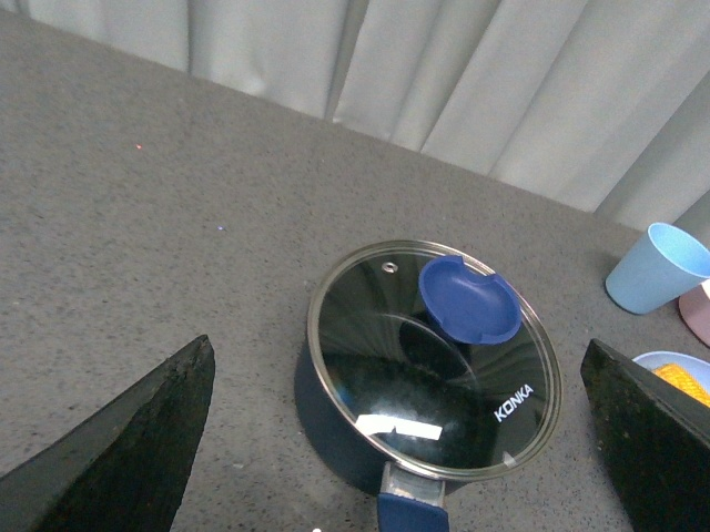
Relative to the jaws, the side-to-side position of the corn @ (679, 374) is 277 millimetres right.
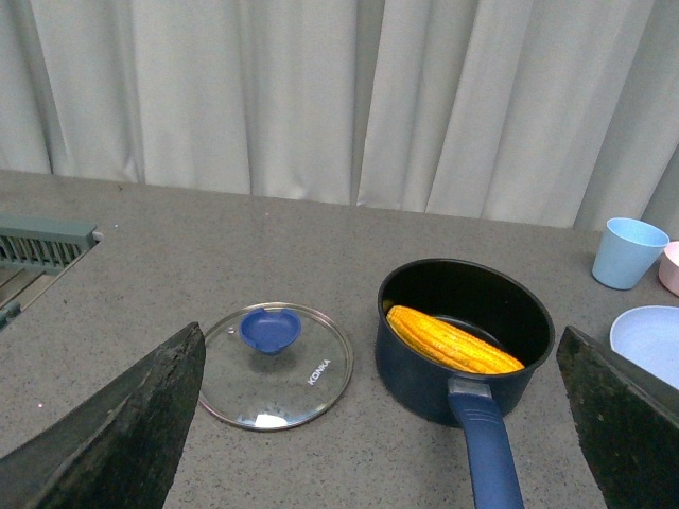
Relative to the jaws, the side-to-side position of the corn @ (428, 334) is 75 millimetres right.
